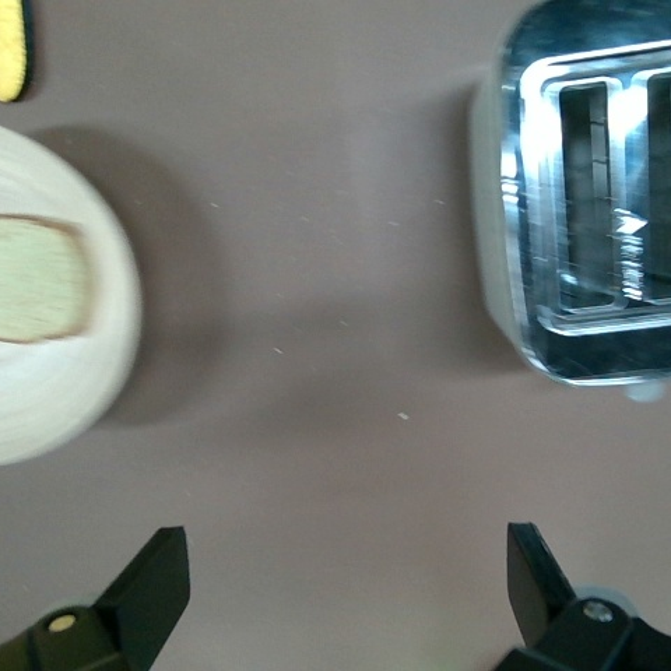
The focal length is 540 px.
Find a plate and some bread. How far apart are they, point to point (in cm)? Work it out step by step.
Plate: at (9, 401), depth ≈ 52.9 cm
Bread: at (11, 276), depth ≈ 49.7 cm
Difference in the image plane ≈ 12.3 cm
Depth difference = 52.9 - 49.7 = 3.2 cm
Distance = √(difference in the image plane² + depth difference²) = √(12.3² + 3.2²) = 12.7 cm
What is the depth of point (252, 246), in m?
0.525
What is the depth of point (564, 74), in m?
0.319
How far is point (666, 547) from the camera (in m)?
0.575
